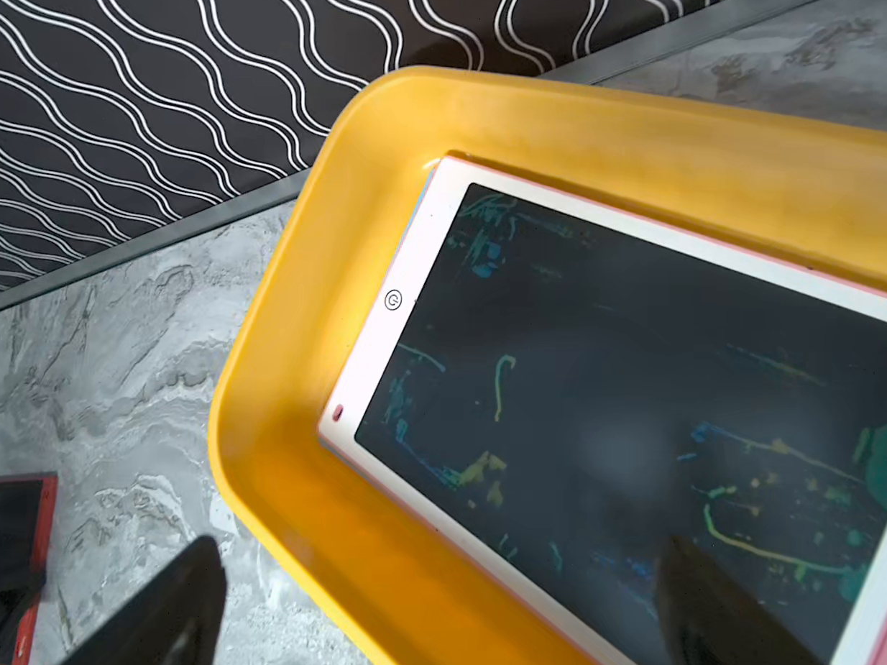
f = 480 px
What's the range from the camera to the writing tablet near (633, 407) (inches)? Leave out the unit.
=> 9.1
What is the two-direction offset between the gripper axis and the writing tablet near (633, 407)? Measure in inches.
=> right by 3.5, down by 2.5
